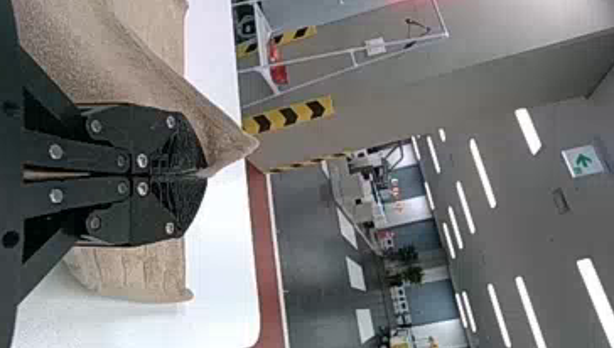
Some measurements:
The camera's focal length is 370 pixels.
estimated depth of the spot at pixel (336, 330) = 4.61 metres
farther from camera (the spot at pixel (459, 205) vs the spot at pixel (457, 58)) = the spot at pixel (459, 205)
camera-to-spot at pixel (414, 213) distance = 13.94 metres
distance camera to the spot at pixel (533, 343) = 5.53 metres
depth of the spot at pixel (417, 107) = 2.51 metres
